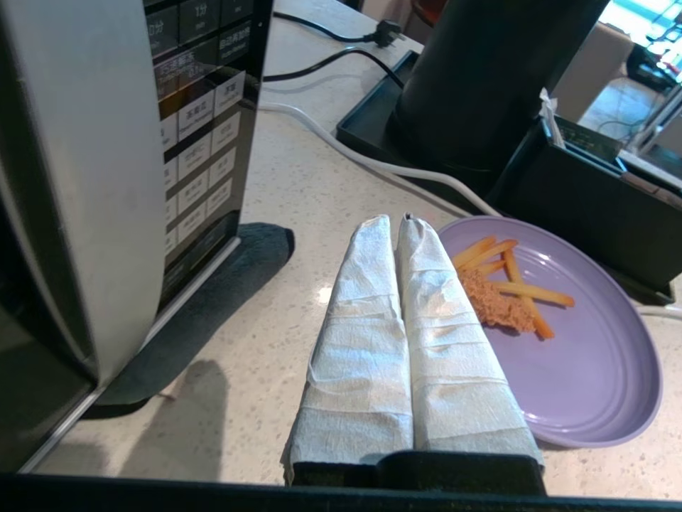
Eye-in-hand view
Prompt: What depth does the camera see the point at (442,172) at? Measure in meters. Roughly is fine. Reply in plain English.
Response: The distance from the camera to the point at (442,172) is 0.44 m.

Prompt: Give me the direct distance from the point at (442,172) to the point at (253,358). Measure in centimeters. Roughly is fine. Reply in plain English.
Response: The vector from the point at (442,172) to the point at (253,358) has a length of 26 cm.

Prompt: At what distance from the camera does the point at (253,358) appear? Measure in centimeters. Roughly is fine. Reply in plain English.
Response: In camera coordinates, the point at (253,358) has a depth of 28 cm.

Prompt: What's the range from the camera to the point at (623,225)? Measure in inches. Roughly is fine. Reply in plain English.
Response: Looking through the camera, the point at (623,225) is about 15 in away.

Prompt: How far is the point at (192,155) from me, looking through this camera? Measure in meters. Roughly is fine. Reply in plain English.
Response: The estimated depth of the point at (192,155) from the camera is 0.18 m.

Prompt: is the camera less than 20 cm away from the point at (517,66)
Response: no

